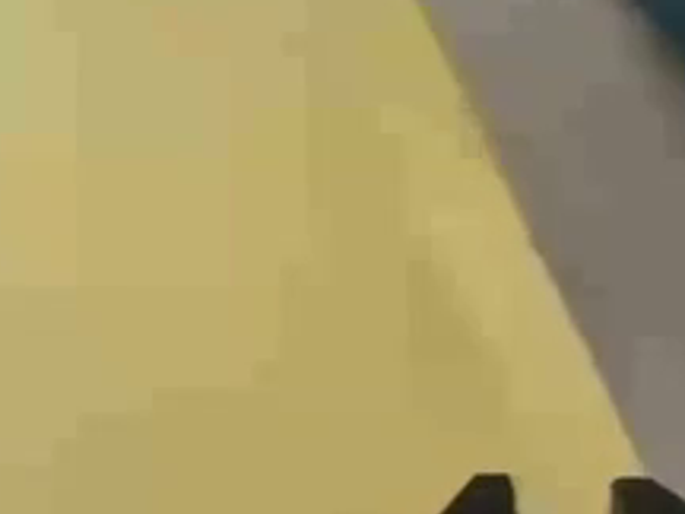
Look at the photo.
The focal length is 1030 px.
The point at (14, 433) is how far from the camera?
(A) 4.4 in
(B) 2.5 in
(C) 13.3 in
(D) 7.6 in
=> D
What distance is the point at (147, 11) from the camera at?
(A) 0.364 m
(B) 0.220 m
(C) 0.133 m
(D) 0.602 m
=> B
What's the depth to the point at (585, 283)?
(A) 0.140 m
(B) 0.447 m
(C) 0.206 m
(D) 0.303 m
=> C
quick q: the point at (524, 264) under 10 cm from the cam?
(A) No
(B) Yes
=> A
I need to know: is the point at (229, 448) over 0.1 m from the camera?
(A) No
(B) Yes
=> B
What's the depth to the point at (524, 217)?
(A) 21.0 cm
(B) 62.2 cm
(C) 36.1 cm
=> A
